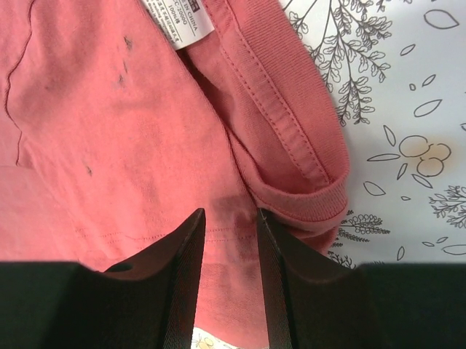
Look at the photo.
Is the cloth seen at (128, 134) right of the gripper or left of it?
The side of the gripper that the cloth seen at (128, 134) is on is the left.

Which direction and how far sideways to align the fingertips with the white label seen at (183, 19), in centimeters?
The side offset from the fingertips to the white label seen at (183, 19) works out to 1.9cm to the left.

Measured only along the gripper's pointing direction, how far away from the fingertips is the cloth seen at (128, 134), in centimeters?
In the gripper's forward direction, the gap from the tips to the cloth seen at (128, 134) measures 4.5cm.

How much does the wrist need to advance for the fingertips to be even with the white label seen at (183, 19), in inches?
Moving straight along its axis, the tool tip reaches the level of the white label seen at (183, 19) after 1.6in.

